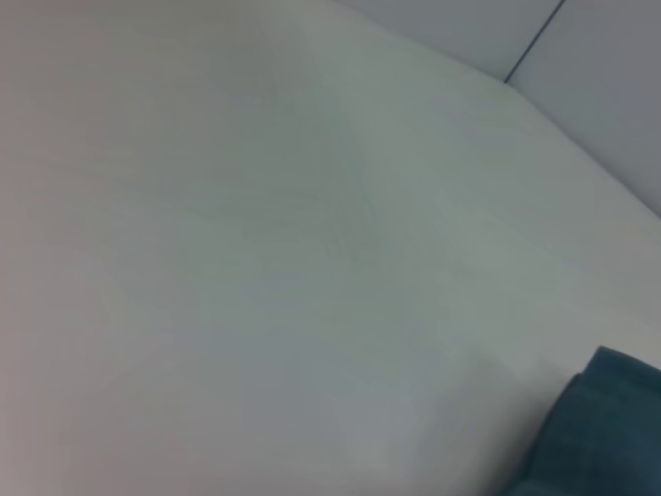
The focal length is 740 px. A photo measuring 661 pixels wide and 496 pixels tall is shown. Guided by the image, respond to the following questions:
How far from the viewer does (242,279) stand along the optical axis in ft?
1.09

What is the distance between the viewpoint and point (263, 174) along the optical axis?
1.422ft

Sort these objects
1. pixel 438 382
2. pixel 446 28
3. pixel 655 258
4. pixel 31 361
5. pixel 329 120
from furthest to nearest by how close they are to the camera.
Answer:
pixel 446 28 > pixel 655 258 > pixel 329 120 > pixel 438 382 > pixel 31 361

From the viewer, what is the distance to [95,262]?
28.6 centimetres

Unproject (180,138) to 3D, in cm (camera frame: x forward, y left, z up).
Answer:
(41.4, 8.4, 6.1)

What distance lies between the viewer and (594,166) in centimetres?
101.0

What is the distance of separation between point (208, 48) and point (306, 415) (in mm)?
370

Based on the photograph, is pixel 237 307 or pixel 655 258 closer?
pixel 237 307

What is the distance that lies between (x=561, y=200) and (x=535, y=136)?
224 millimetres

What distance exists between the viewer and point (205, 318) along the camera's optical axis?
0.29 meters

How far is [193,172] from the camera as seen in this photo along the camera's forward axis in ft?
1.28

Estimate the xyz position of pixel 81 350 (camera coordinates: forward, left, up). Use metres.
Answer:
(0.245, 0.082, -0.034)

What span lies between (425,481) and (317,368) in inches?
2.40

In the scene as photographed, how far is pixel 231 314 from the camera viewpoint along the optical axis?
305 millimetres

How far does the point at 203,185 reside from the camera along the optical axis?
38.4cm

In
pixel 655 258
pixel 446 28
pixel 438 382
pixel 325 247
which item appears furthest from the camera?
pixel 446 28

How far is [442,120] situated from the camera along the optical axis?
30.66 inches

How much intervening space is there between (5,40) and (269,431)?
0.27m

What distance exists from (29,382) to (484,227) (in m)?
0.40

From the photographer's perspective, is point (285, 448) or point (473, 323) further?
point (473, 323)

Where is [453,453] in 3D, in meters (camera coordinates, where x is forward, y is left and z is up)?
(0.310, -0.051, -0.085)

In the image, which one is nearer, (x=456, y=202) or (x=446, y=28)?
(x=456, y=202)

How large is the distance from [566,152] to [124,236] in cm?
78.9
